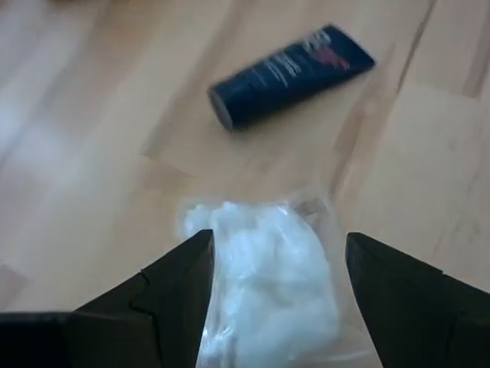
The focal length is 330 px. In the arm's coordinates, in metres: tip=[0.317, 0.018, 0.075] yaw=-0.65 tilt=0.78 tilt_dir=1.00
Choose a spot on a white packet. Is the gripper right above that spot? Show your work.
White packet: pixel (263, 269)
Spot straight below the gripper: (281, 274)
Error right in the image ~ -0.008 m
Error up in the image ~ 0.003 m
Image right, in the arm's axes = (cos(yaw), sin(yaw)) = (cos(-0.65), sin(-0.65)) = (0.796, -0.605)
Image up, in the arm's axes = (-sin(yaw), cos(yaw)) = (0.605, 0.796)
Move = error right * image right + error up * image up = -0.008 * (0.796, -0.605) + 0.003 * (0.605, 0.796) = (-0.005, 0.007) m
New position = tip + move = (0.317, 0.018) + (-0.005, 0.007) = (0.312, 0.025) m
Distance to move = sqrt((-0.005)**2 + 0.007**2) = 0.009 m
Lined up (within 0.02 m)? 0.009 < 0.02, so yes
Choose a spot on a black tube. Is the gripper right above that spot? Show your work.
Black tube: pixel (291, 73)
Spot straight below the gripper: (281, 274)
Error right in the image ~ 0.009 m
Error up in the image ~ 0.111 m
Image right, in the arm's axes = (cos(yaw), sin(yaw)) = (cos(-0.65), sin(-0.65)) = (0.796, -0.605)
Image up, in the arm's axes = (-sin(yaw), cos(yaw)) = (0.605, 0.796)
Move = error right * image right + error up * image up = 0.009 * (0.796, -0.605) + 0.111 * (0.605, 0.796) = (0.074, 0.083) m
New position = tip + move = (0.317, 0.018) + (0.074, 0.083) = (0.391, 0.101) m
Distance to move = sqrt(0.074**2 + 0.083**2) = 0.111 m
Lined up (within 0.02 m)? 0.111 >= 0.02, so no
